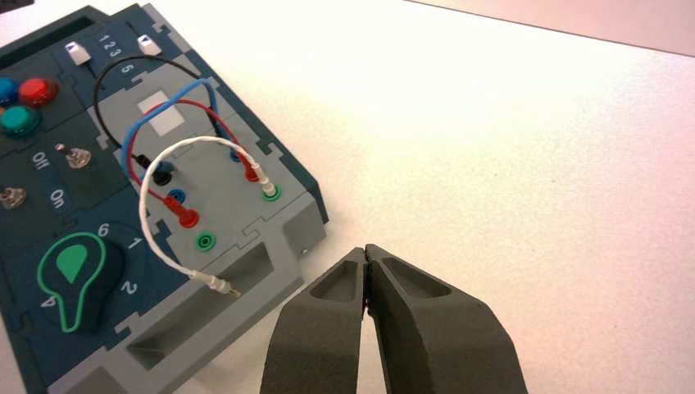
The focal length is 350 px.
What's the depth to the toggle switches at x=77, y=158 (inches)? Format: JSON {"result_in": 10.9}
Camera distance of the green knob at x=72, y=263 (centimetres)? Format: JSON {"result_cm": 22.0}
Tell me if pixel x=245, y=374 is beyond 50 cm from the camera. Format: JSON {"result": false}
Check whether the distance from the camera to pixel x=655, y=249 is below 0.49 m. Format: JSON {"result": true}
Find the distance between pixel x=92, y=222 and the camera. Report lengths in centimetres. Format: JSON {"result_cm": 25.6}
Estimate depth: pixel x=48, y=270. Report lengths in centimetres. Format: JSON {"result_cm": 21.9}
